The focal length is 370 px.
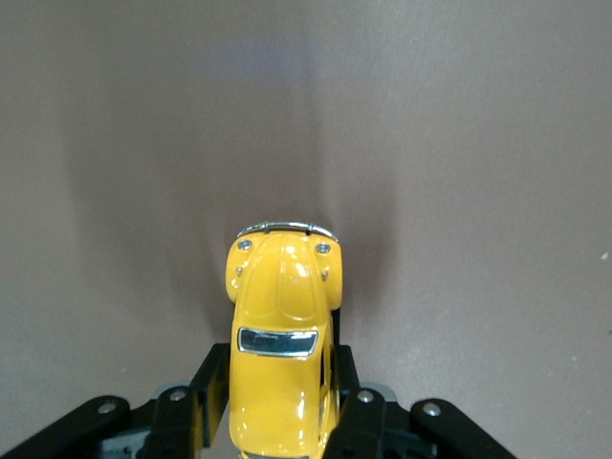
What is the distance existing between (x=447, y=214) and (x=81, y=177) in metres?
0.162

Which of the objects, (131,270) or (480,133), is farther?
(131,270)

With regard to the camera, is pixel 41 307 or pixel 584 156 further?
pixel 41 307

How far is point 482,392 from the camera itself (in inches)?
6.55

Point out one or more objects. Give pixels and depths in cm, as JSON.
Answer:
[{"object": "car", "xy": [283, 354], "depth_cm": 13.3}]

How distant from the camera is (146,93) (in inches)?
6.19

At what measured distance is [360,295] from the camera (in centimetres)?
16.4

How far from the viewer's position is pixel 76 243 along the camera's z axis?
17.0cm

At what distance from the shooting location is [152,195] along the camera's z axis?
164 millimetres

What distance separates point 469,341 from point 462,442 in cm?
7.6

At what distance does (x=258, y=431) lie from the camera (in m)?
0.135

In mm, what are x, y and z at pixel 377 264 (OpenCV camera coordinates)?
(30, 15, 161)

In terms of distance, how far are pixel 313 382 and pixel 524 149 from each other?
0.407 feet

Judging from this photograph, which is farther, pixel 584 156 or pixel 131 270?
pixel 131 270

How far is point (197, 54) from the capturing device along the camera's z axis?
0.153 metres

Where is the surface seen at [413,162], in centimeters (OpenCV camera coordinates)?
(4.4, -2.9, 15.3)

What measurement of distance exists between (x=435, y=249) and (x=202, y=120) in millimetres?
114

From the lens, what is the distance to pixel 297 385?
13.3cm
